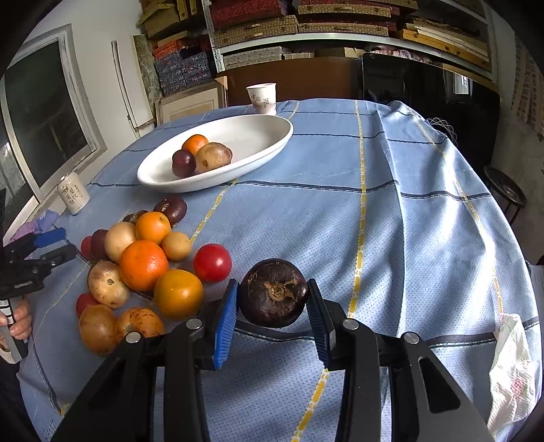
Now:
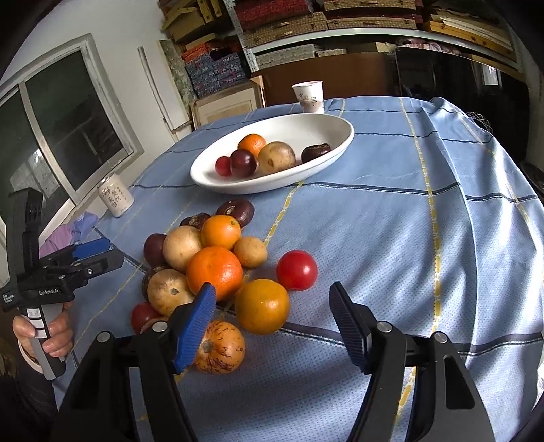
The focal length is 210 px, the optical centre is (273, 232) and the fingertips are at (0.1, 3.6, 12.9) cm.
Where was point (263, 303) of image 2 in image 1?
[174, 290]
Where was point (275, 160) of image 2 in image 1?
[210, 160]
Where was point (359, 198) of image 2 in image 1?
[287, 196]
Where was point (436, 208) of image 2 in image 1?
[367, 205]
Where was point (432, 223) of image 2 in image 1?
[360, 220]
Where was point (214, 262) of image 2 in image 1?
[140, 254]
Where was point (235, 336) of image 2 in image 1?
[153, 321]
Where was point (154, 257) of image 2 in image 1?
[98, 251]
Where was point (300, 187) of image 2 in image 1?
[233, 186]
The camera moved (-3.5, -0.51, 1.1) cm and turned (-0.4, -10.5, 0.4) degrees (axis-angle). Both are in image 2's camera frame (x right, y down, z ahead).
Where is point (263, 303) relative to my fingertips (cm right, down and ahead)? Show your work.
In image 1: (174, 290)
Lens distortion: too large to triangulate
Estimated depth ~ 12.2 cm
Right of the camera ~ -0.6 cm
Down from the camera ~ 4.3 cm
From the fingertips = (right, down, depth) - fingertips = (-0.6, 4.3, 12.2) - (0.1, 3.6, 12.9) = (-0.7, 0.7, -0.7) cm
If I closed now, would that point be between the fingertips? yes
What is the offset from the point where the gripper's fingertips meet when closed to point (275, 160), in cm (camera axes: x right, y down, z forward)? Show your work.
In image 1: (210, 160)
Lens distortion: too large to triangulate
Estimated depth ~ 23.3 cm
Right of the camera ~ 0.3 cm
Down from the camera ~ -8.3 cm
From the fingertips = (right, down, depth) - fingertips = (0.3, -8.3, 23.3) - (0.1, 3.6, 12.9) = (0.2, -11.9, 10.4) cm
If I closed now, would that point be between the fingertips? no
